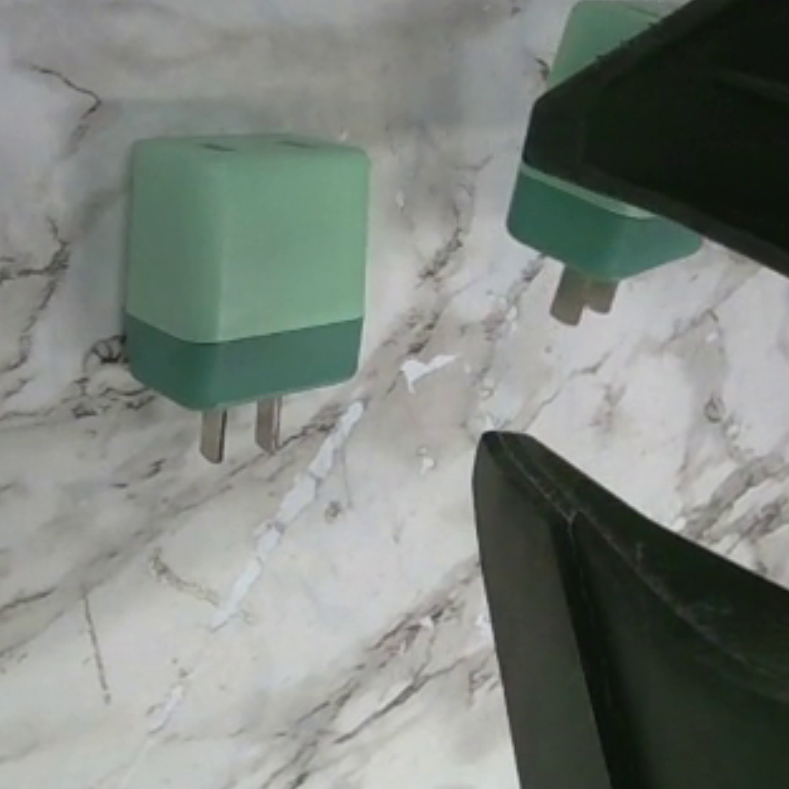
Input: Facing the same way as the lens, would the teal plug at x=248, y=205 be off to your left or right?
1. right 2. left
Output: 2
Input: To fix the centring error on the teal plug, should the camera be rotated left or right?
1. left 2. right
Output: 1
